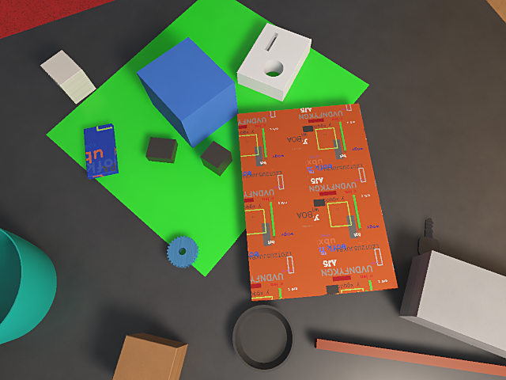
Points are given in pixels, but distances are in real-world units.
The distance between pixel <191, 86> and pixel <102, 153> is 0.128 m.
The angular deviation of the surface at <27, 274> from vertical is 1 deg.
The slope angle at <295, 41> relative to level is 0 deg.
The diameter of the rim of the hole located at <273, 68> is 0.024 m.
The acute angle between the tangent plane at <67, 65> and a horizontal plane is 0 deg.
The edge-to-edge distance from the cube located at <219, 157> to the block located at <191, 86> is 0.019 m.
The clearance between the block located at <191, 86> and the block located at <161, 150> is 0.009 m.
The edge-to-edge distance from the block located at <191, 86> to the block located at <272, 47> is 0.026 m.
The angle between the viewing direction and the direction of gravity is 19 deg.
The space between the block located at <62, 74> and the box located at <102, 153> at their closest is 0.043 m.
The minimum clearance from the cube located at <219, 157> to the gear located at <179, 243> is 0.074 m.
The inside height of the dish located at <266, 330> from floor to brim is 0.009 m.
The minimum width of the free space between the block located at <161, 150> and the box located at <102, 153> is 0.034 m.
